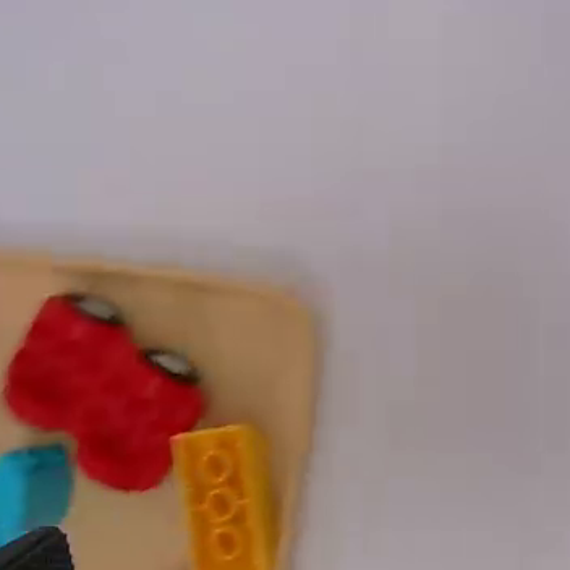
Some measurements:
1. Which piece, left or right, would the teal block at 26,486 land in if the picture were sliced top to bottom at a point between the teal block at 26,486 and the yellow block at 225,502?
left
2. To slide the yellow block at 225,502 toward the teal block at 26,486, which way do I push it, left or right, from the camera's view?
left
